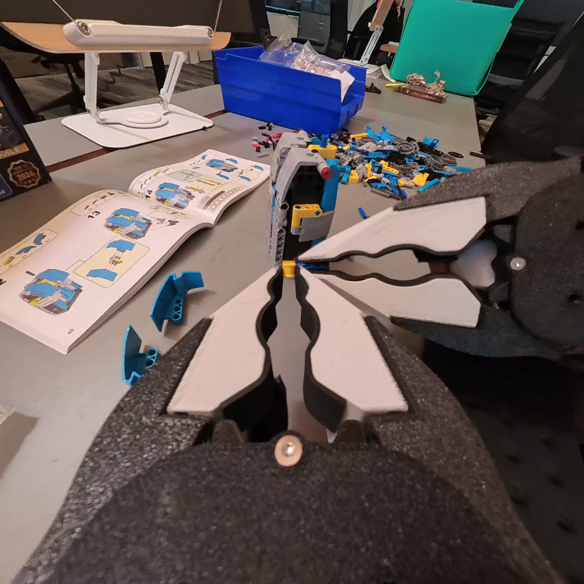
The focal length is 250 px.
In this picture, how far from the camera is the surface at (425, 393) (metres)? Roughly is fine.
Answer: Depth: 0.07m.
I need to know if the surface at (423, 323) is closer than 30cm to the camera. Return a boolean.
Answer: true
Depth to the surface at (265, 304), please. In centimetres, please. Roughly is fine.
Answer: It's about 10cm away.
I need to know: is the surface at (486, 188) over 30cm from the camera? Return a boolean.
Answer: false
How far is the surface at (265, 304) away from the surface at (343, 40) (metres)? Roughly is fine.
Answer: Around 3.86m, point to point.
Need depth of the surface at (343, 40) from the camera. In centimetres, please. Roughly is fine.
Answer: Around 271cm.
